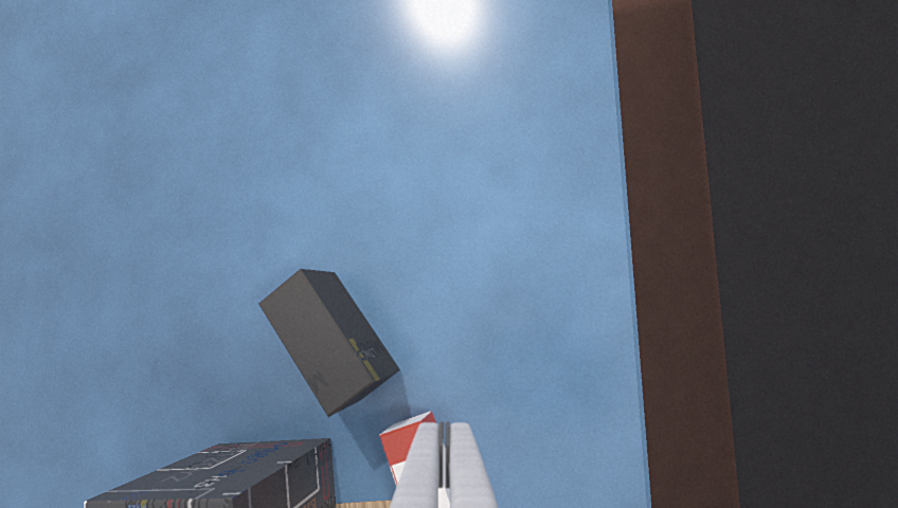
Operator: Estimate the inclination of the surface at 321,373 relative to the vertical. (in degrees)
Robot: 90 degrees
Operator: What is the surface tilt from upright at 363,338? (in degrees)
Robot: 0 degrees
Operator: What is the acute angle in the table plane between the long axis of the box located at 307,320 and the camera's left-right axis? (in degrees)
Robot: 53 degrees
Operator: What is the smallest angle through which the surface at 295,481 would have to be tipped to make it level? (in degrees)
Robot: 90 degrees
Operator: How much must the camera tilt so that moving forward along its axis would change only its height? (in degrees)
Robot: 15 degrees
